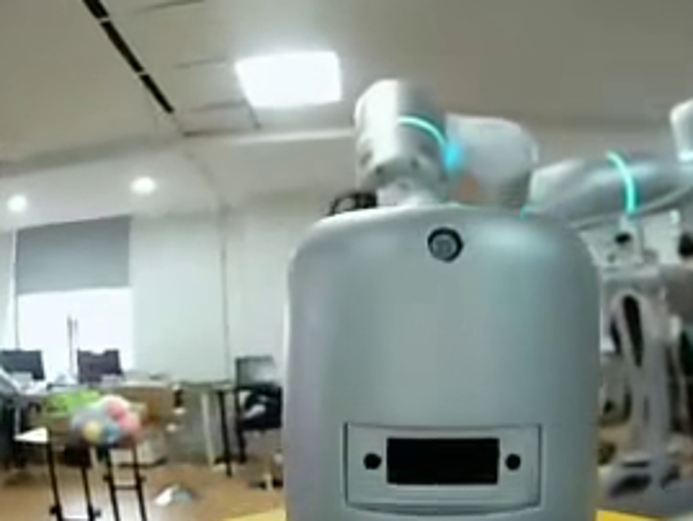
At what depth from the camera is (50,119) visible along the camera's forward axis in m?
3.322

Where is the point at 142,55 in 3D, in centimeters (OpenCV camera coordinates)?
(-117.8, -113.2, 277.2)

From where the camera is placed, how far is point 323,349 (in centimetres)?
7.8

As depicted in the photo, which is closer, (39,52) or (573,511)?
(573,511)

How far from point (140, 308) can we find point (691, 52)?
16.296 ft

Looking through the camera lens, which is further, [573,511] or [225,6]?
[225,6]

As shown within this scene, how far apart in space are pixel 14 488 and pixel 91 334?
177.2cm

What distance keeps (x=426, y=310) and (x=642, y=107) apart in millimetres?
4358

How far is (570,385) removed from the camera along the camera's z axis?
72mm

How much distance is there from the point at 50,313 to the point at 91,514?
3848 millimetres

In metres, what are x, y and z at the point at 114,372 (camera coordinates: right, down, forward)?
(-2.201, 1.002, 4.717)

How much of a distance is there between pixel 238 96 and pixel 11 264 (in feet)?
11.881

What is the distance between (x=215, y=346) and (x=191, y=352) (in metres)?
0.230

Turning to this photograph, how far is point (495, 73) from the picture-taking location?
3.234m

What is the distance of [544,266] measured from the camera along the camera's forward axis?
73 millimetres

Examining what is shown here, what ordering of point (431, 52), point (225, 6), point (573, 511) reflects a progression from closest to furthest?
point (573, 511), point (225, 6), point (431, 52)

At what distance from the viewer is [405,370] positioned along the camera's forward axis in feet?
0.235

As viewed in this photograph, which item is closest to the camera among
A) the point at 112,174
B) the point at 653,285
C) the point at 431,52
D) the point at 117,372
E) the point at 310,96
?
the point at 653,285

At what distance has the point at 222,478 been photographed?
417.3 cm

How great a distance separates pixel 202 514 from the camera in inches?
126.21

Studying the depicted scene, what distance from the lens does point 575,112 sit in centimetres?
377.4

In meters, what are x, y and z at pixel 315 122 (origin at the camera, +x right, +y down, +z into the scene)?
(-0.245, -0.998, 3.897)

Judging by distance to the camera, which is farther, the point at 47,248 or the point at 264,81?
the point at 47,248
